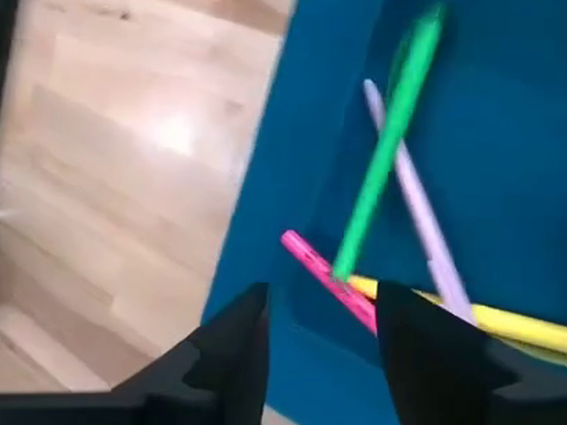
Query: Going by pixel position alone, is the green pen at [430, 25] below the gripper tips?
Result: no
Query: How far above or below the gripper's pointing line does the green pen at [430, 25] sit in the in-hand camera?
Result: 2.7in up
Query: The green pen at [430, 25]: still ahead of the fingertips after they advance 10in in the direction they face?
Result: no
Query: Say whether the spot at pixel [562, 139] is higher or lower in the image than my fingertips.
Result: higher
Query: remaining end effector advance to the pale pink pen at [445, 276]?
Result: 3.7in
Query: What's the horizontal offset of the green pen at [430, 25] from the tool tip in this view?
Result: 2.3in to the right
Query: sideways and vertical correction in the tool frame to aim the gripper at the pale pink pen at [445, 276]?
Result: 2.5in to the right, 1.6in down
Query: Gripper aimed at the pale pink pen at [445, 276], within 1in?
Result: no
